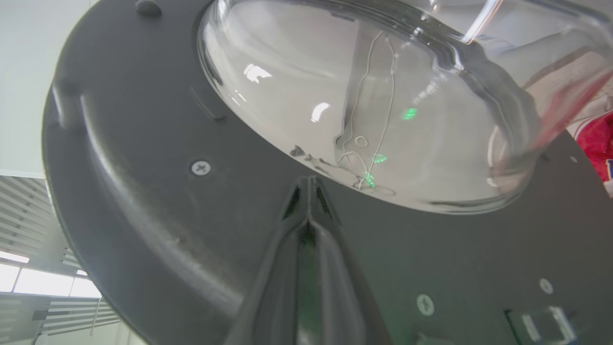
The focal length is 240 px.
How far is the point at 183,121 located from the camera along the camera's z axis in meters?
0.140

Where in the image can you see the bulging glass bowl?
(335, 86)

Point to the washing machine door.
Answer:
[144,206]

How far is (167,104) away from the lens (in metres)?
0.143

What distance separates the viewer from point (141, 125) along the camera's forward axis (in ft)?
0.430
